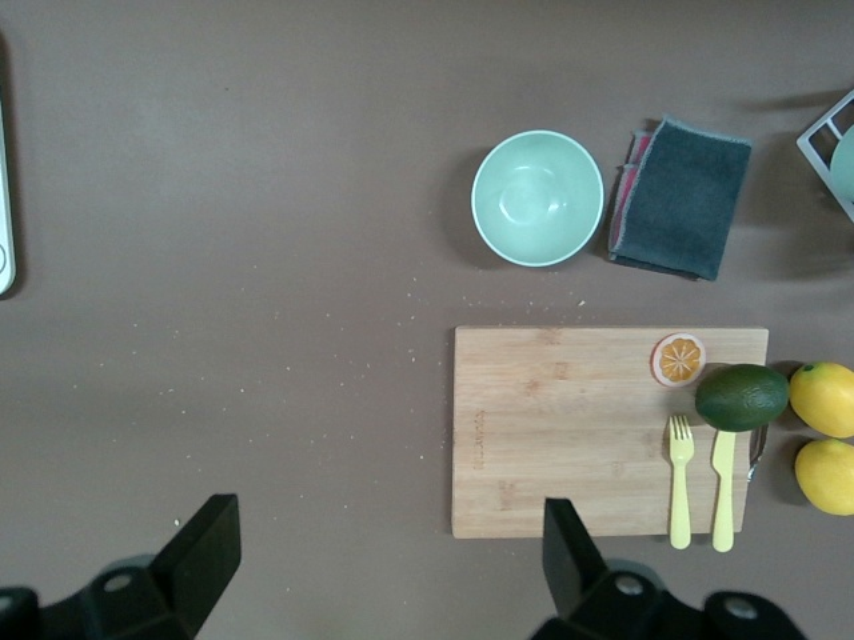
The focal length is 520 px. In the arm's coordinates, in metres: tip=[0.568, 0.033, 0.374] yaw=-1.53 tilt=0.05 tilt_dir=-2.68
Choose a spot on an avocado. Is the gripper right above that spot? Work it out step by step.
Avocado: pixel (741, 398)
Going straight down, the gripper lands at: (408, 320)
Error right in the image ≈ 0.316 m
Error up in the image ≈ -0.070 m
Image right, in the arm's axes = (cos(yaw), sin(yaw)) = (cos(-1.53), sin(-1.53)) = (0.041, -0.999)
Image up, in the arm's axes = (-sin(yaw), cos(yaw)) = (0.999, 0.041)
Move = error right × image right + error up × image up = 0.316 × (0.041, -0.999) + (-0.070) × (0.999, 0.041) = (-0.057, -0.319) m
Target = tip + move = (0.568, 0.033) + (-0.057, -0.319) = (0.511, -0.286) m
Distance to move = √((-0.057)² + (-0.319)²) = 0.324 m
Lined up (within 0.02 m)? 0.324 ≥ 0.02, so no
